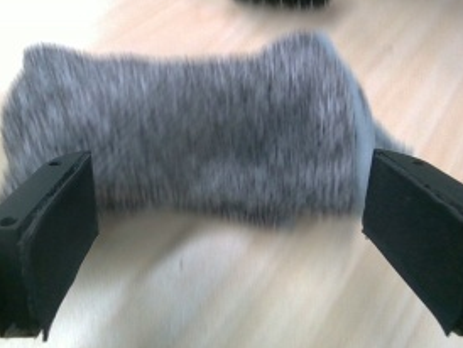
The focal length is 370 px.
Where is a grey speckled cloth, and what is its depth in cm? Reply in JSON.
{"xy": [237, 135], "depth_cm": 14.3}
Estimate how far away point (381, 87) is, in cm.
19.9
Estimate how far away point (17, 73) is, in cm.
19.1
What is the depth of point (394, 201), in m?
0.084
